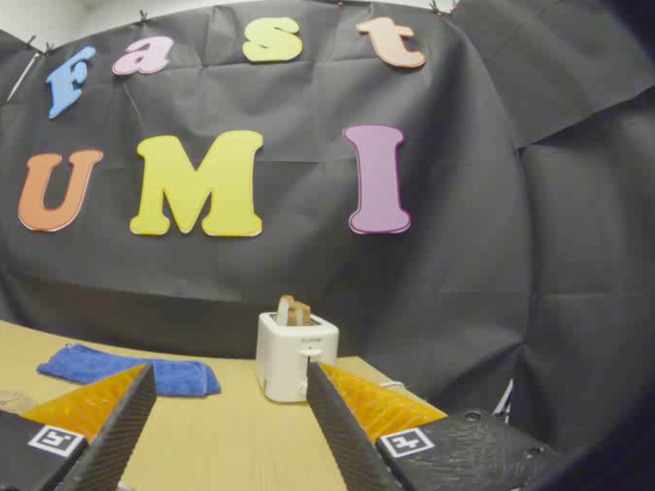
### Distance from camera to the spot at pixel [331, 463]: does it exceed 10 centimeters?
yes

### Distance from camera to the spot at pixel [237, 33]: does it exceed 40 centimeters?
yes

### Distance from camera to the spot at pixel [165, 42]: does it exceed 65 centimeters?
yes

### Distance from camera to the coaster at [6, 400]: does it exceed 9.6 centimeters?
yes

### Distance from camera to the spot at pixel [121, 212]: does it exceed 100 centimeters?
no

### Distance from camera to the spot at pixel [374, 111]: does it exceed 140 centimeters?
no

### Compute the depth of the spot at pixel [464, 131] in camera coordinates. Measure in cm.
79.2

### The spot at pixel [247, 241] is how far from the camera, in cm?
75.8

